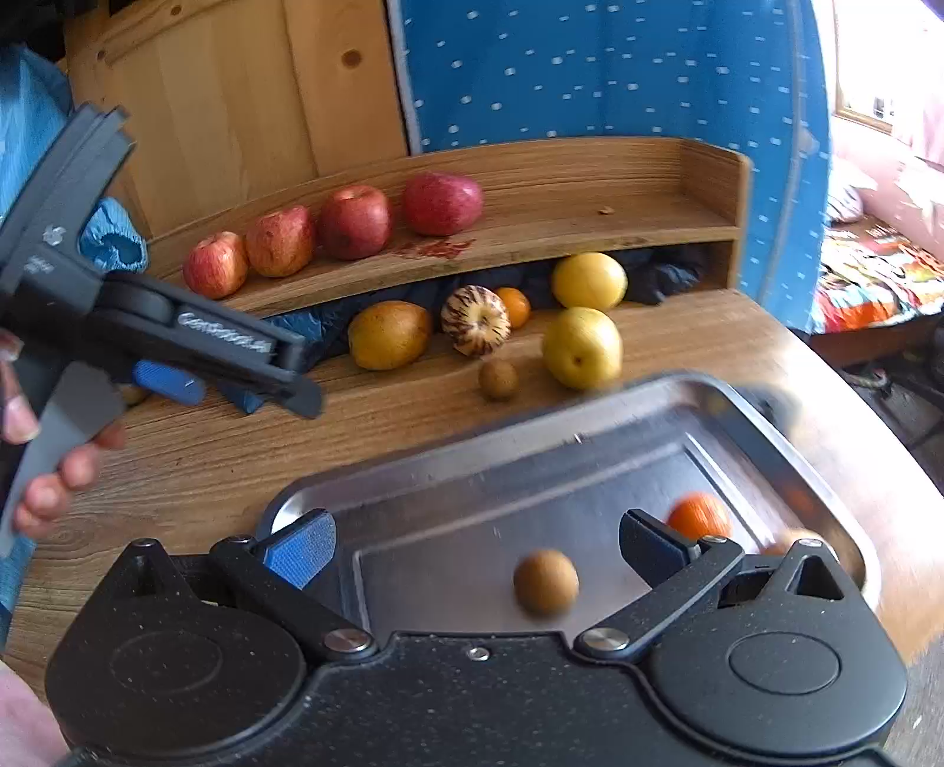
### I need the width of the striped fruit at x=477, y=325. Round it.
around 5 centimetres

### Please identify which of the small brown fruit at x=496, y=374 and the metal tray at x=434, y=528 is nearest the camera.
the metal tray

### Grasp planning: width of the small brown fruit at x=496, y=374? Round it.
around 3 centimetres

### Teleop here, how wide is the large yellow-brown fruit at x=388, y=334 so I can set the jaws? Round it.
around 6 centimetres

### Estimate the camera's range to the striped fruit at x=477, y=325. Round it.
around 31 centimetres

